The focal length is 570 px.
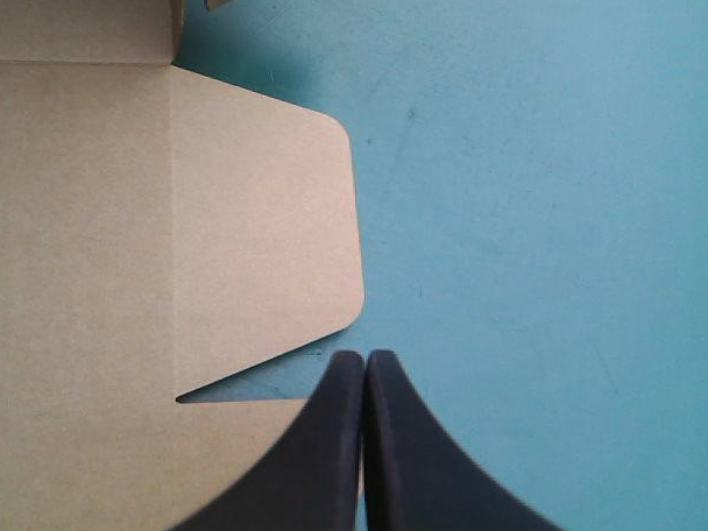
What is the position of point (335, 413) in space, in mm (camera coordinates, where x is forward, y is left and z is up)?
(92, 3, -23)

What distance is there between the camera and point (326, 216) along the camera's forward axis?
339 mm

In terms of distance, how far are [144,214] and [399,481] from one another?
0.27 meters

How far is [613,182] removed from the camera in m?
0.39

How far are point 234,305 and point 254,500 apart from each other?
0.809 ft

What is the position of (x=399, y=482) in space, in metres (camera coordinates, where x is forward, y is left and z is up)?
(0.074, -0.006, -0.027)

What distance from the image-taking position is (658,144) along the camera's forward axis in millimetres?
408

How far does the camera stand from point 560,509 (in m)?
0.31

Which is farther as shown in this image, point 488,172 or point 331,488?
point 488,172

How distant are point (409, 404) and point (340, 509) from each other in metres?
0.03

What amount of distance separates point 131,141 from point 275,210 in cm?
8.8

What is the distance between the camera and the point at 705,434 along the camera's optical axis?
1.124 feet

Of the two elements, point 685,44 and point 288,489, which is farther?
point 685,44

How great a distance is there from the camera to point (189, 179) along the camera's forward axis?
0.33 meters

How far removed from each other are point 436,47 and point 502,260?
160 mm

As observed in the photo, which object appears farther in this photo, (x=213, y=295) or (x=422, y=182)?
(x=422, y=182)

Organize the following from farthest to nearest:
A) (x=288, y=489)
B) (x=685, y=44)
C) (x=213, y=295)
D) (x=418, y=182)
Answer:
(x=685, y=44), (x=418, y=182), (x=213, y=295), (x=288, y=489)

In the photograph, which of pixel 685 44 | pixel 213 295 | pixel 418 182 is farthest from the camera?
pixel 685 44

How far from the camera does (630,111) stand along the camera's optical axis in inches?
16.27

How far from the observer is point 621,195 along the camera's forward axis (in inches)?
15.25

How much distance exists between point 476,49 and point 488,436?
0.859 ft

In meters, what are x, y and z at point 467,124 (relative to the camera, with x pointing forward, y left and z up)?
(0.383, -0.076, 0.095)

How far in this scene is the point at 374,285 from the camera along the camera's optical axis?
33.3 cm
